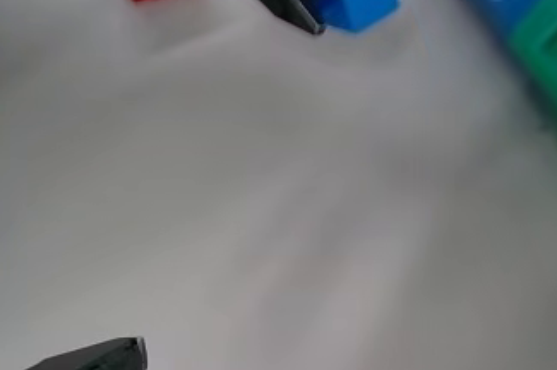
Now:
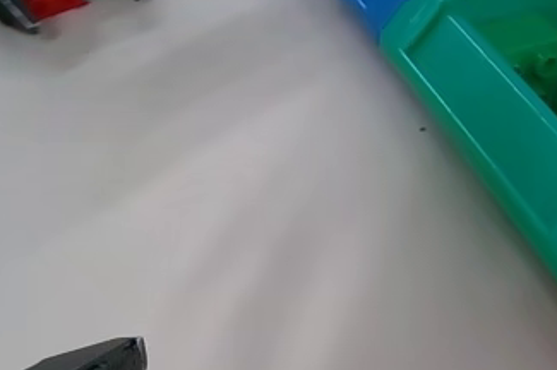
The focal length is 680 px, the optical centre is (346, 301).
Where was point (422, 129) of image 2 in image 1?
[545, 129]
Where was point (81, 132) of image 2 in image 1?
[198, 114]
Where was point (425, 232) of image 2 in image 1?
[550, 237]
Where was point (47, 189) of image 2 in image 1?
[166, 170]
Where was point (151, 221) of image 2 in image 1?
[270, 209]
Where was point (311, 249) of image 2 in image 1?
[432, 247]
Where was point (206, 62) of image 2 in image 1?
[321, 48]
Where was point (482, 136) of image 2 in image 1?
out of view
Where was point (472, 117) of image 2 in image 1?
out of view
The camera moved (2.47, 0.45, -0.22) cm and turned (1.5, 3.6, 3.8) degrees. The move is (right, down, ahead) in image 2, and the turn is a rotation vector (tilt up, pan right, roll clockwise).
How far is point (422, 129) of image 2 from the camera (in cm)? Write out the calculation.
Match in image 1: (545, 129)
Lens distortion: small
Corrected for the turn = (545, 129) rotated by (-1.5, -3.6, -3.8) degrees = (487, 139)
Shift in x = 487 − 422 = 65 px
Pixels from centre = 487 − 346 = 141 px
Depth = (focal length × move right − pixels from centre × move ahead) ÷ shift = (680 × 2.47 − 141 × (-0.22)) ÷ 65 = (1679.6 − (-31.02)) ÷ 65 = 1710.62 ÷ 65 = 26.3 cm
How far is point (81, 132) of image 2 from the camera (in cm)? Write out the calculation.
Match in image 1: (198, 114)
Lens distortion: small
Corrected for the turn = (198, 114) rotated by (-1.5, -3.6, -3.8) degrees = (142, 142)
Shift in x = 142 − 81 = 61 px
Pixels from centre = 142 − 346 = -204 px
Depth = (focal length × move right − pixels from centre × move ahead) ÷ shift = (680 × 2.47 − (-204) × (-0.22)) ÷ 61 = (1679.6 − 44.88) ÷ 61 = 1634.72 ÷ 61 = 26.8 cm
